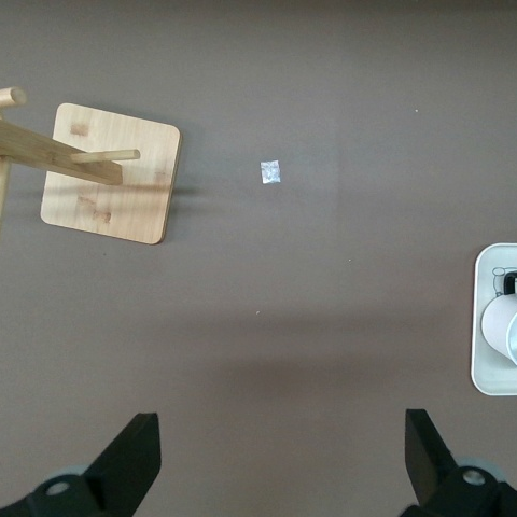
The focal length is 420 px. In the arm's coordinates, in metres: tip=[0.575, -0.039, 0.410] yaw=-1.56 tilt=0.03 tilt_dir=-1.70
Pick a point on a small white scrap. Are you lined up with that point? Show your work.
Small white scrap: pixel (273, 173)
Spot straight below the gripper: (294, 280)
Gap right in the picture ≈ -0.025 m
Gap up in the picture ≈ 0.146 m
Picture right, in the arm's axes = (cos(yaw), sin(yaw)) = (cos(-1.56), sin(-1.56)) = (0.011, -1.000)
Picture up, in the arm's axes = (-sin(yaw), cos(yaw)) = (1.000, 0.011)
Move = gap right * picture right + gap up * picture up = -0.025 * (0.011, -1.000) + 0.146 * (1.000, 0.011) = (0.146, 0.027) m
New position = tip + move = (0.575, -0.039) + (0.146, 0.027) = (0.721, -0.012) m
Distance to move = sqrt(0.146^2 + 0.027^2) = 0.148 m
Lined up (within 0.02 m)? 0.148 >= 0.02, so no
